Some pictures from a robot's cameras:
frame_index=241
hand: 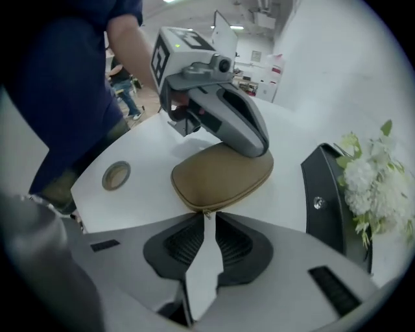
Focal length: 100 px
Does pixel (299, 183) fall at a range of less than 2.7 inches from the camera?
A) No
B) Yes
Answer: A
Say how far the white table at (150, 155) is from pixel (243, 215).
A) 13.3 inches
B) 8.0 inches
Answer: B
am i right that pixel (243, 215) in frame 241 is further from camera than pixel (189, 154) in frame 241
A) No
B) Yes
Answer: A
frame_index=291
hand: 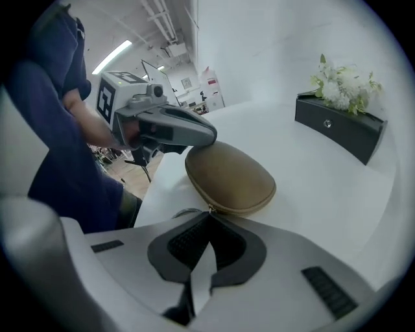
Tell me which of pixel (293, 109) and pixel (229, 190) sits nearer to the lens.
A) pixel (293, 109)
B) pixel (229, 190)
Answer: B
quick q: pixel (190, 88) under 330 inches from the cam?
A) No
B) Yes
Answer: B
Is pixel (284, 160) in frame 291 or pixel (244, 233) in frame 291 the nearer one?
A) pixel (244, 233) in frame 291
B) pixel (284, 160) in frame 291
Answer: A
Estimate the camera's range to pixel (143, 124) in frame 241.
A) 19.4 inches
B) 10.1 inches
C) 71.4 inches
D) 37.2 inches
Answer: B
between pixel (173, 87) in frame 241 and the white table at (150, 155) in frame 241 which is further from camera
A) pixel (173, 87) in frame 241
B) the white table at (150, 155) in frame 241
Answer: B
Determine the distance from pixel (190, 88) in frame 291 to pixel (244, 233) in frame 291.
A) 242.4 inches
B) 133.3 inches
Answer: A
